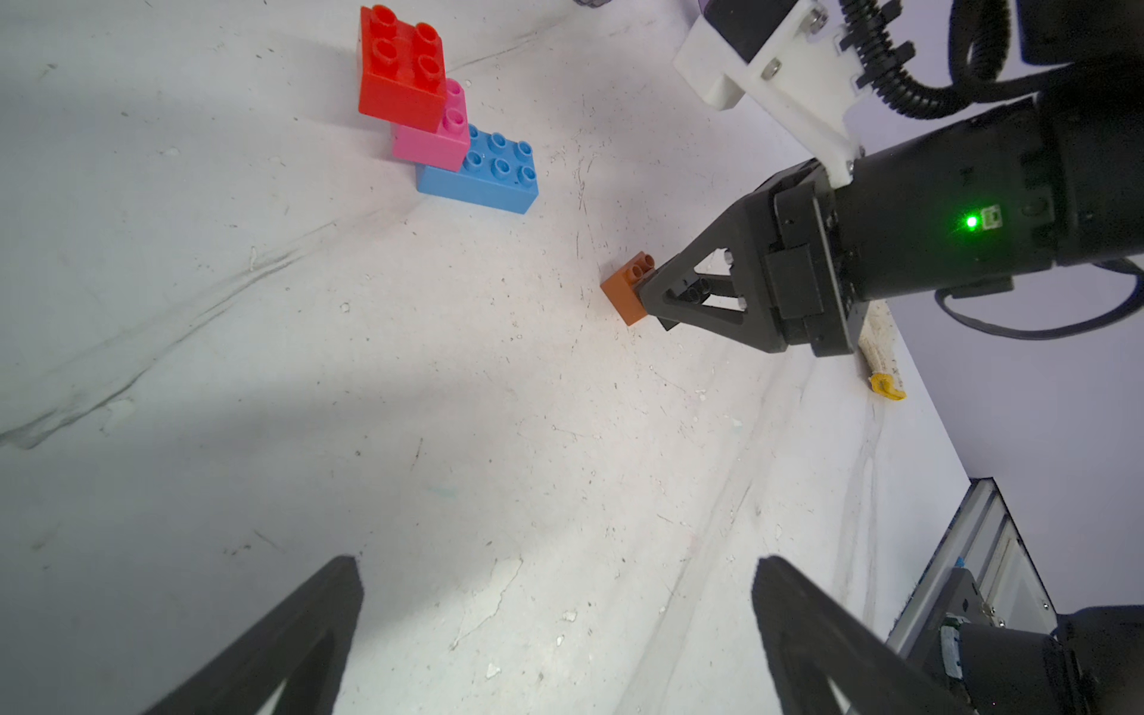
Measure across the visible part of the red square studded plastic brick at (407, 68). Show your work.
Physical span ≈ 3.0 cm
Opposite edges: (362, 68), (443, 69)
Span in the image = sqrt((443 - 362)^2 + (69 - 68)^2) = 81 px
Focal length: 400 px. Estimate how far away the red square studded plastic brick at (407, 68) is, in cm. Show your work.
Distance from the camera = focal length * physical span / span in the image = 400 * 3.0 / 81 = 14.8 cm
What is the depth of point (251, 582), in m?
0.133
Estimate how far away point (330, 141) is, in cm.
19.4
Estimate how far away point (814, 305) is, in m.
0.155
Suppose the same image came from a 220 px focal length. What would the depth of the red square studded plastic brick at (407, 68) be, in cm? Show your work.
Distance from the camera = focal length * physical span / span in the image = 220 * 3.0 / 81 = 8.1 cm
